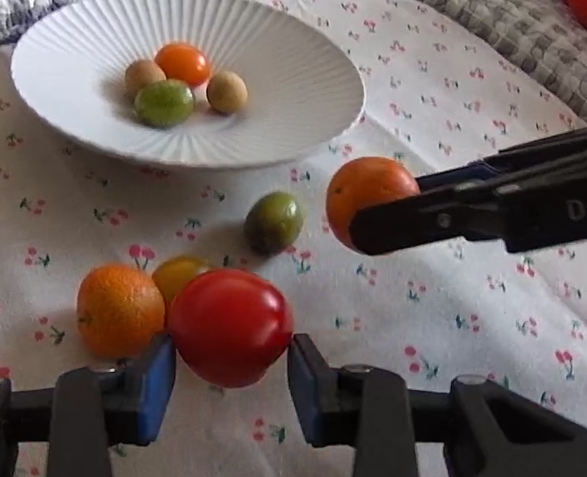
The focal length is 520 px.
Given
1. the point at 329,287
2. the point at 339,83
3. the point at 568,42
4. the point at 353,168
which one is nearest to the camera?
the point at 353,168

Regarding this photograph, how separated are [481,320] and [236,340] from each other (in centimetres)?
16.2

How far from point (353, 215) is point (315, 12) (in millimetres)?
330

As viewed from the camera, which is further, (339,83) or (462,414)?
(339,83)

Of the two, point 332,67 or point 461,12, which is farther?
point 461,12

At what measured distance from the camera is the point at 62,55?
289 millimetres

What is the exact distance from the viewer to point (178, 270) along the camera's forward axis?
0.207 metres

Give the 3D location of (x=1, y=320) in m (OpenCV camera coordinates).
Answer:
(-0.122, 0.036, 0.193)

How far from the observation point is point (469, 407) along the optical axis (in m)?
0.085

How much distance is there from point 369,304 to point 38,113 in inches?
7.23

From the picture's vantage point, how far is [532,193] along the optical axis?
13.8 centimetres

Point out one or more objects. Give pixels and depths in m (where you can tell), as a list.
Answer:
- dark yellow-green tomato (178, 273)
- red tomato (228, 326): 0.137 m
- green fruit (272, 222): 0.243 m
- white ribbed plate (281, 59): 0.349 m

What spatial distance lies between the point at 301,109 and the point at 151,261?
139mm

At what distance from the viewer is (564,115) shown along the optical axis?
0.417 meters

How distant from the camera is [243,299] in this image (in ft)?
0.461

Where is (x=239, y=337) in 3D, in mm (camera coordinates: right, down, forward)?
(-14, 26, 137)

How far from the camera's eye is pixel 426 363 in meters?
0.230

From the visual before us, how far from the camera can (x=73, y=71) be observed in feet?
0.945
